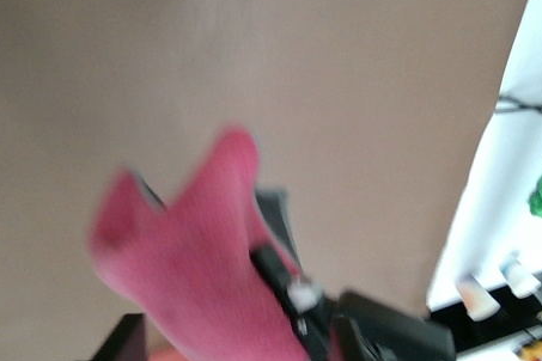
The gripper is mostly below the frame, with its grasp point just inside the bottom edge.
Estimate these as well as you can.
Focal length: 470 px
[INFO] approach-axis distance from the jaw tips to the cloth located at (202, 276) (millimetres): 50
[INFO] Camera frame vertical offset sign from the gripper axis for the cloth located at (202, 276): up
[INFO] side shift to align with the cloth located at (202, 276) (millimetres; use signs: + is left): +19
